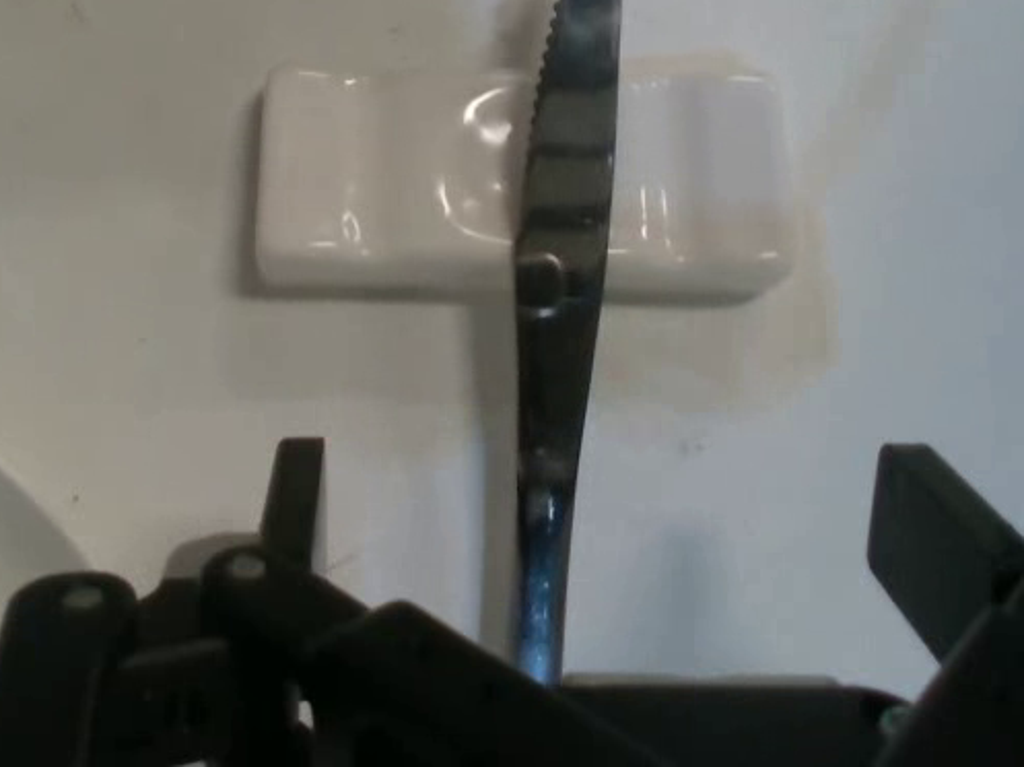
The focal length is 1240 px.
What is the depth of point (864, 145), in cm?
24.5
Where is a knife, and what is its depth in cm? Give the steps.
Location: (561, 190)
Opposite edges: (515, 270), (603, 278)
Span in pixels = √((603 - 515)² + (278 - 270)²) = 88 px
Physical span ≈ 1.6 cm
Depth = focal length · physical span / span in pixels = 1240 · 1.6 / 88 = 22.5 cm
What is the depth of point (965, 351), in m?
0.24
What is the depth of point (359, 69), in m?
0.24
